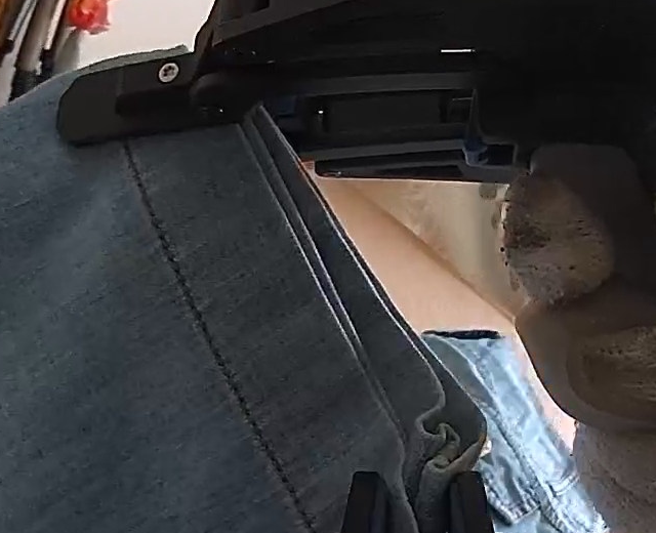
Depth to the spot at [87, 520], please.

Approximately 119 mm.

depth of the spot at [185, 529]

I'd say 120 mm.

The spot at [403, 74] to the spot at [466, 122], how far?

That's roughly 15 mm.

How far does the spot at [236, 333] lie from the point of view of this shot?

It's roughly 130 mm from the lens.

